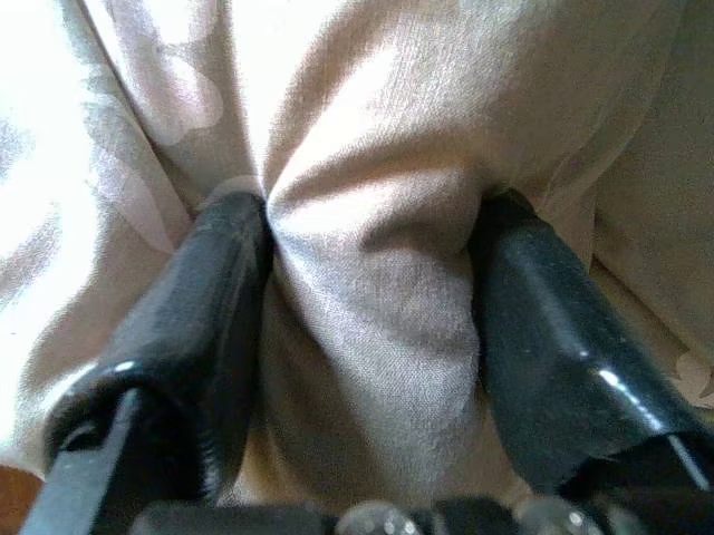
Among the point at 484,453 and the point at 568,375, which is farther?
the point at 484,453

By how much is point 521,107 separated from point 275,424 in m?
0.06

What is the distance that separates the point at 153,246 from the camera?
83 mm

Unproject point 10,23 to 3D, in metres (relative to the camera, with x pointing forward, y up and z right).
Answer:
(0.079, 0.042, -0.061)

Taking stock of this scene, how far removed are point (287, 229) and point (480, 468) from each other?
0.172ft

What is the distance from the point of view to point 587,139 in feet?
0.28

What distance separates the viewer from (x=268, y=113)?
0.07 m

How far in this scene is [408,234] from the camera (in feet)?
0.22

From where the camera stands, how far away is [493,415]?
0.232ft

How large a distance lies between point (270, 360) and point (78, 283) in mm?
35

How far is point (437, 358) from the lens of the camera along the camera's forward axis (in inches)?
2.77

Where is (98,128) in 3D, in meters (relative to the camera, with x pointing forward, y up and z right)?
(0.077, 0.023, -0.045)

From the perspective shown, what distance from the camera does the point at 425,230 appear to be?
69mm

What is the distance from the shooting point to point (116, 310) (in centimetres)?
7.9

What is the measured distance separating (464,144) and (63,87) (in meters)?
0.07

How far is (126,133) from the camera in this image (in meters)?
0.08

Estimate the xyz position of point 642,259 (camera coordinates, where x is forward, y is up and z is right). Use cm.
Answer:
(12.4, 0.1, 8.0)

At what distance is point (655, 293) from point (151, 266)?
0.13 m

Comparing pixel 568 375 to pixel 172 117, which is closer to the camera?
pixel 568 375
